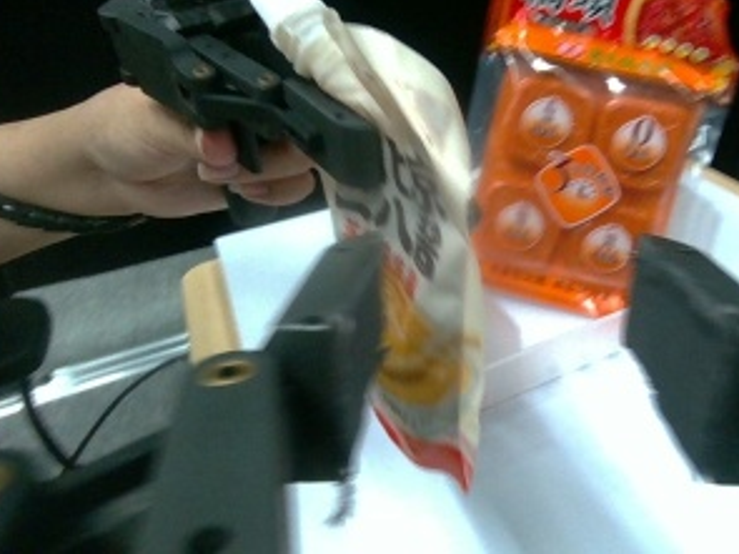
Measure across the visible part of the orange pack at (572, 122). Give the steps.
True size: about 16.3 cm
Endpoints: (474, 103), (693, 146)
Size in the image = sqrt((693 - 474)^2 + (146 - 103)^2) = 223 px
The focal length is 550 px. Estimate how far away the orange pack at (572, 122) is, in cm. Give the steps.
Depth = focal length * true size / size in the image = 550 * 16.3 / 223 = 40.2 cm
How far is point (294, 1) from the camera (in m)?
0.163
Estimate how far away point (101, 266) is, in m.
1.448
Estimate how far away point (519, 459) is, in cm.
33.0
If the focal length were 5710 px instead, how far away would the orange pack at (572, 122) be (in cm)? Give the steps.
Depth = focal length * true size / size in the image = 5710 * 16.3 / 223 = 417.4 cm
